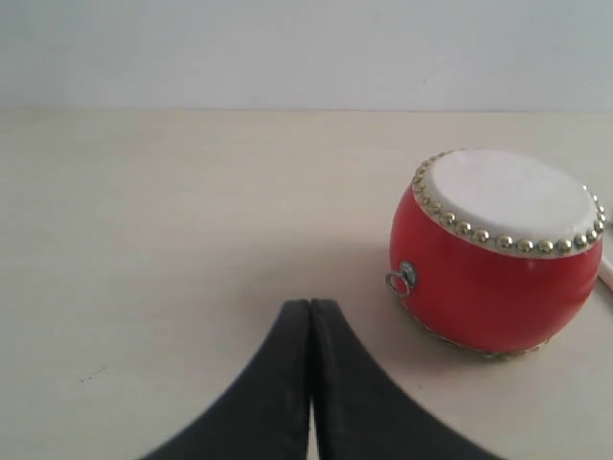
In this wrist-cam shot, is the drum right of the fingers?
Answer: yes
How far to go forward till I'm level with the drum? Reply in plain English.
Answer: Close to 16 centimeters.
